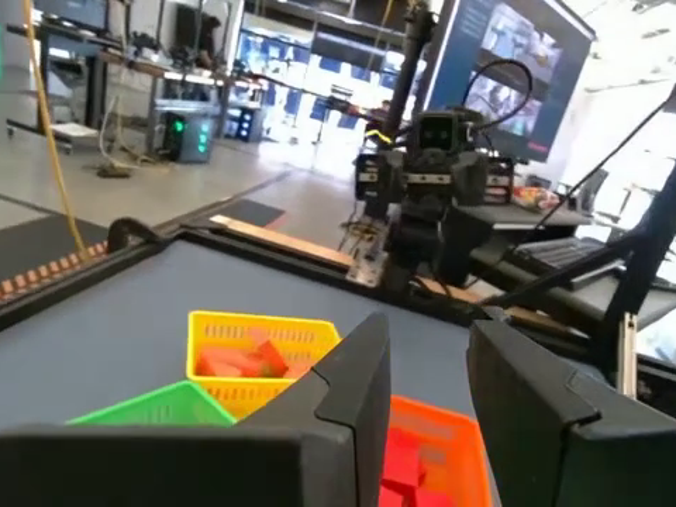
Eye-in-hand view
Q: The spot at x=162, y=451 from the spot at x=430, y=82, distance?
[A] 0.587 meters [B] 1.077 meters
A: B
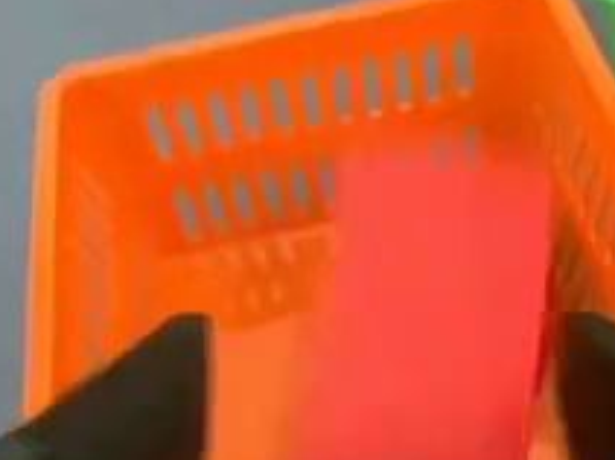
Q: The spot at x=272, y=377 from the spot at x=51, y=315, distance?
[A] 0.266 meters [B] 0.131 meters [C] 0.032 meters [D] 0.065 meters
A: D
